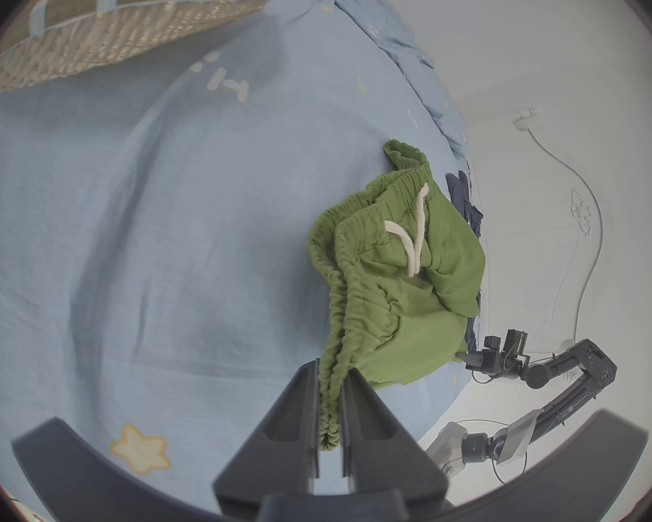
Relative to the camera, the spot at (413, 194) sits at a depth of 14.6 cm.
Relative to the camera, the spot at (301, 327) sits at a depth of 13.8 cm.
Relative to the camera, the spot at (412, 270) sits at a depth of 16.1 cm.
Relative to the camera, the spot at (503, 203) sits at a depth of 76.6 cm.
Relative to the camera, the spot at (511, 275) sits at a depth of 68.5 cm.
